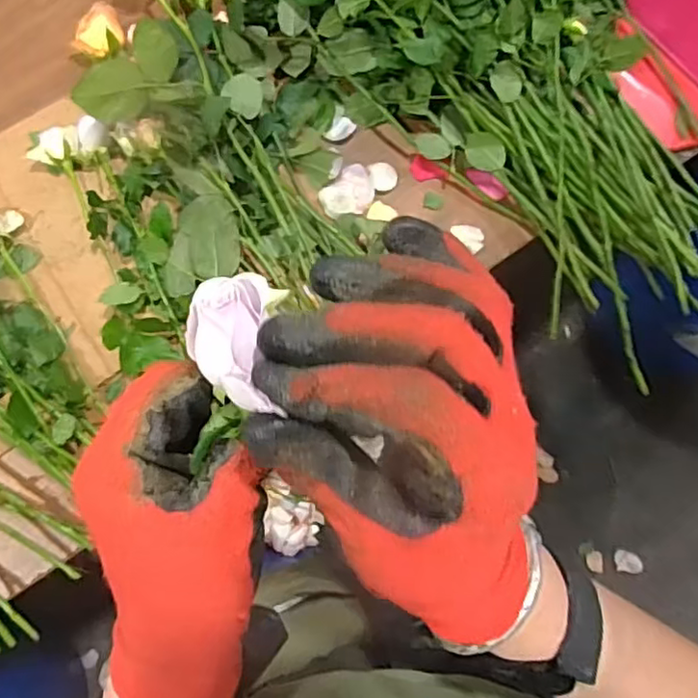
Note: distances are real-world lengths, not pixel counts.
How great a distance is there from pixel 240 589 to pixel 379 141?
570mm

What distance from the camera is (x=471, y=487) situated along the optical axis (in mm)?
199

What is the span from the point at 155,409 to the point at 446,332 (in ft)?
0.370

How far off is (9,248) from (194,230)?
0.669 ft

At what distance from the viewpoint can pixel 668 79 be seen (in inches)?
29.22

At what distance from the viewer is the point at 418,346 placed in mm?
198

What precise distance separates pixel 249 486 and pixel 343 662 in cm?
22.7

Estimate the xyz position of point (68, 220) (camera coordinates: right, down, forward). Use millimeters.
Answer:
(-309, -140, 649)

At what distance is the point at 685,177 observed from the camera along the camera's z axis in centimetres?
72.9

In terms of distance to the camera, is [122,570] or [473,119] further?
[473,119]

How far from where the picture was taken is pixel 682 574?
145.3cm

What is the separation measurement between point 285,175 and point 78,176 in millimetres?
225

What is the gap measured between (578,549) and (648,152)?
39.19 inches

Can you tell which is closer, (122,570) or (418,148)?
(122,570)

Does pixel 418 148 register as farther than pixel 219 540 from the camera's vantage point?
Yes

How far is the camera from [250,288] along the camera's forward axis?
0.725ft

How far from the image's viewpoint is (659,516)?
1.453 meters

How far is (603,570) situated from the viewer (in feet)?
4.653

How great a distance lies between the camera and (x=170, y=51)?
0.611 metres

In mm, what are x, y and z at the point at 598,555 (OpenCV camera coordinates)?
(502, 424, 1417)

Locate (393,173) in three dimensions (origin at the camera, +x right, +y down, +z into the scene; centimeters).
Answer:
(4.2, -19.4, 69.9)
